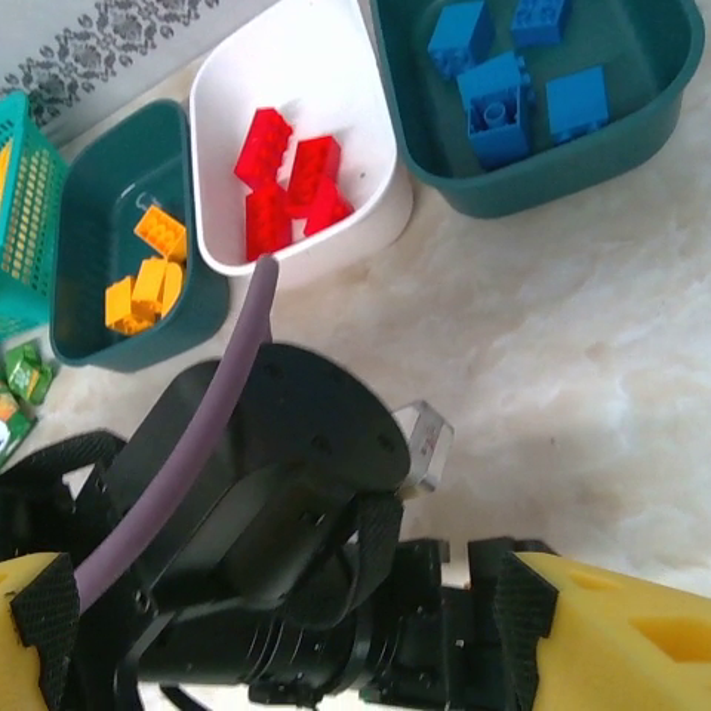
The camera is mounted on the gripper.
What is the lateral distance, with direction, from the gripper tips to the smaller blue lego at pixel (578, 110) in cm?

17.7 cm to the right

To line the tool tip up with the smaller blue lego at pixel (578, 110), do you move up or down in the image?

Up

Compute the distance along the gripper's forward axis from the finger tips to the smaller blue lego at pixel (578, 110). I need it in cm.

30.7 cm

